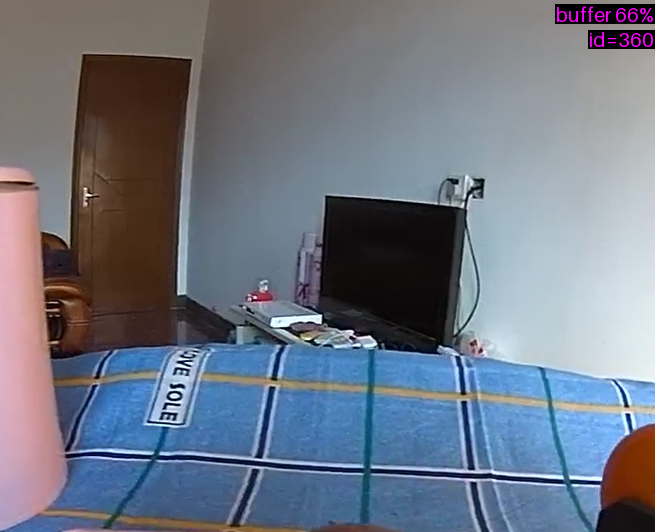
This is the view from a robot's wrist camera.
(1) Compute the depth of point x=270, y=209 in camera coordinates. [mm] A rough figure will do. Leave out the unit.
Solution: 3173
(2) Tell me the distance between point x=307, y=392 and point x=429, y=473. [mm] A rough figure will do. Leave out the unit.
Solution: 117
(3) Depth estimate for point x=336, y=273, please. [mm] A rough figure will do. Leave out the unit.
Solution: 2228
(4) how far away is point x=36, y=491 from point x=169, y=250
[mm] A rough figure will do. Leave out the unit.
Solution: 4323
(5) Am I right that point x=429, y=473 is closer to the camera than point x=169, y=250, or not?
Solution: Yes.
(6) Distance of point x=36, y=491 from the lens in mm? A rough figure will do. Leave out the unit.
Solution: 303
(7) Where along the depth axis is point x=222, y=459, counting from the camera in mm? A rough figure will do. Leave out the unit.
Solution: 378
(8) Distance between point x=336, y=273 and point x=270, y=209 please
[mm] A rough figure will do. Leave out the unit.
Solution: 1071
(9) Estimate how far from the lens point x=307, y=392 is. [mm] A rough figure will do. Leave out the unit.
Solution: 434
